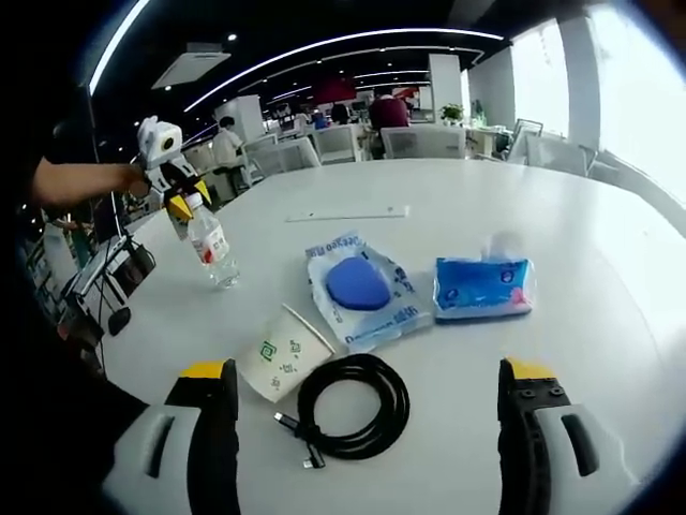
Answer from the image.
**Given the strip @ 345,215 and the blue tissue pack @ 482,288, return the one farther from the camera. Answer in a sentence.**
Of the pair the strip @ 345,215 and the blue tissue pack @ 482,288, the one farther out is the strip.

**How far away does the blue lid @ 359,288 sit from the point where this was shot? Answer in a sentence.**
The distance from the camera to the blue lid @ 359,288 is 31.4 centimeters.

**Which of the spot at 467,162 and the paper cup @ 281,354 is the camera farther from? Answer in a sentence.**
In terms of distance to the camera, between the spot at 467,162 and the paper cup @ 281,354 the larger belongs to the spot at 467,162.

**In this picture, how far from the camera is the spot at 245,275? Answer in a sentence.**
The distance between the camera and the spot at 245,275 comes out to 40.3 centimeters.

**I'm wondering how far the blue lid @ 359,288 is from the blue tissue pack @ 482,288. Answer in a sentence.**
The 3D distance between the blue tissue pack @ 482,288 and the blue lid @ 359,288 comes to 16.6 centimeters.

**Need depth of the spot at 263,226 from the camera. Answer in a sentence.**
Seen from the camera, the spot at 263,226 lies at a depth of 57.8 centimeters.

**How far does the spot at 373,112 lie from the point of view of this shot? Answer in a sentence.**
The depth of the spot at 373,112 is 222.9 centimeters.

**I need to know: is the spot at 449,424 over 30 centimeters from the camera? Write 1 for yes and 0 for no.**
0

